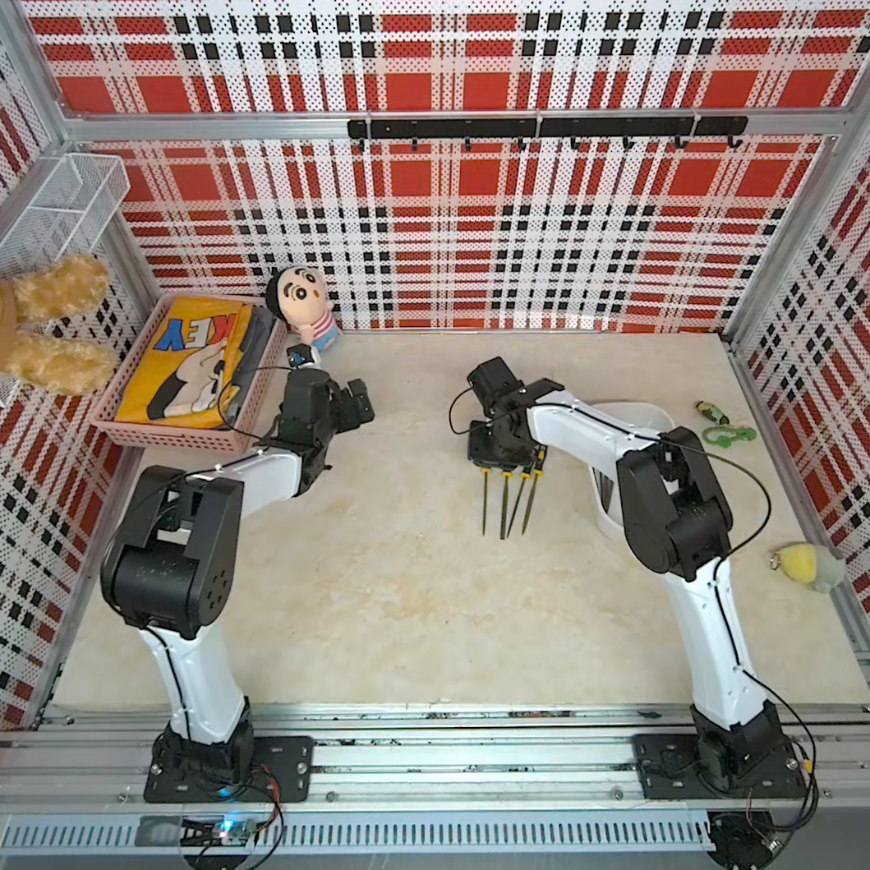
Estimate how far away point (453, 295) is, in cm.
124.0
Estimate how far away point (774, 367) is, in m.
1.16
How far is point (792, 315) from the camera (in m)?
1.10
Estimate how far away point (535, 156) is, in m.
0.98
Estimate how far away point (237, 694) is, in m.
0.66
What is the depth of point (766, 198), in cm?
104.5
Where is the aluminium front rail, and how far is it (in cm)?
(481, 750), 77.5 cm
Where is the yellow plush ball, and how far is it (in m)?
(798, 559), 0.877 m
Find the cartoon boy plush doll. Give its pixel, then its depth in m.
(297, 292), 1.106 m
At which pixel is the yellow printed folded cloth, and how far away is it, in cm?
(187, 371), 108.7 cm
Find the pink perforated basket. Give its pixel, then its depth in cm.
(191, 437), 102.1 cm
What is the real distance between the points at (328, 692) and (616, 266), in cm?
89.8
